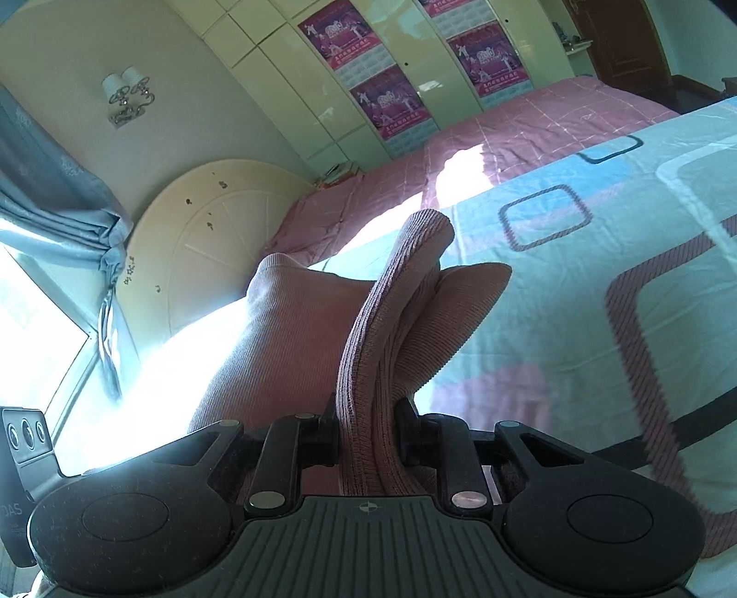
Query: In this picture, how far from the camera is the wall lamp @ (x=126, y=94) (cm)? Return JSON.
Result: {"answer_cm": 104.3}
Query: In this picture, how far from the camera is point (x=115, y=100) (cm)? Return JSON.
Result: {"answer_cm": 100.7}
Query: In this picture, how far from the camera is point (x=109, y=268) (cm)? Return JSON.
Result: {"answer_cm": 100.0}
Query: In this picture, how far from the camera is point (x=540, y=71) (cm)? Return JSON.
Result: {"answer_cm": 161.5}
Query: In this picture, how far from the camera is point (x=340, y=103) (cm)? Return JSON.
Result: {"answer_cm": 204.7}
